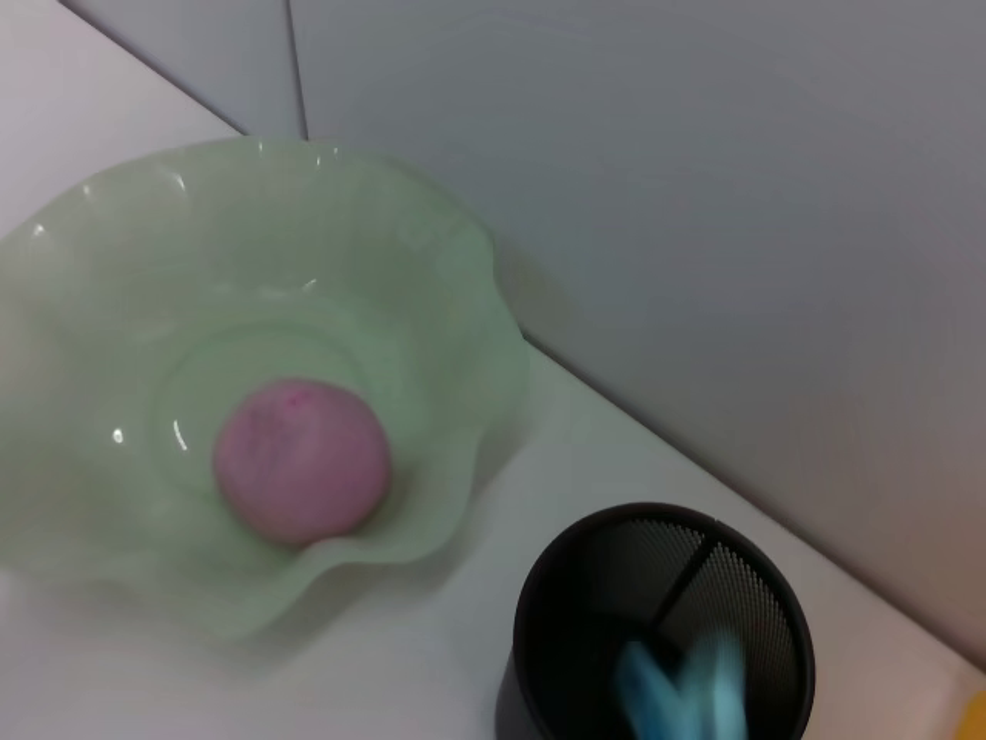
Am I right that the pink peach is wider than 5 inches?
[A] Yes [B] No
[B] No
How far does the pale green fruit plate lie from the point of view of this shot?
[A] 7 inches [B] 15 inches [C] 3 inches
[B] 15 inches
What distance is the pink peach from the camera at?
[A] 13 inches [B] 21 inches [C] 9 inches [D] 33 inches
[A] 13 inches
